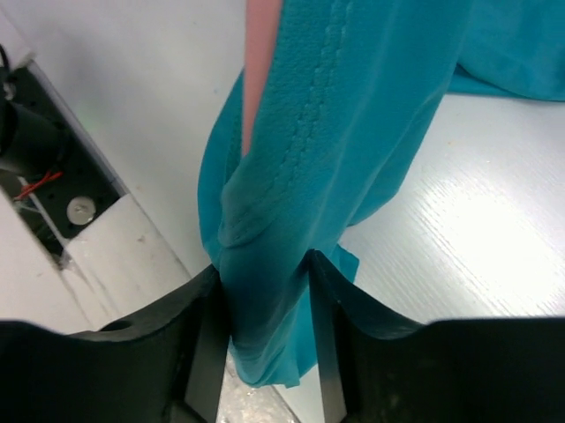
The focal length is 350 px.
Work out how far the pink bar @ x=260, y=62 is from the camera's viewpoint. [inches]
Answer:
Around 3.2 inches.
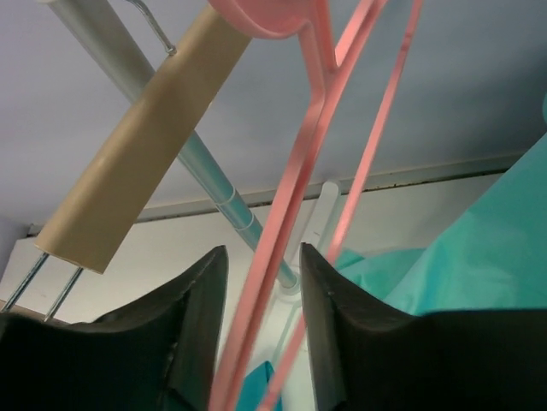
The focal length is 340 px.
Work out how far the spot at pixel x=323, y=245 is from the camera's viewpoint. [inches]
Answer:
Around 21.1 inches.
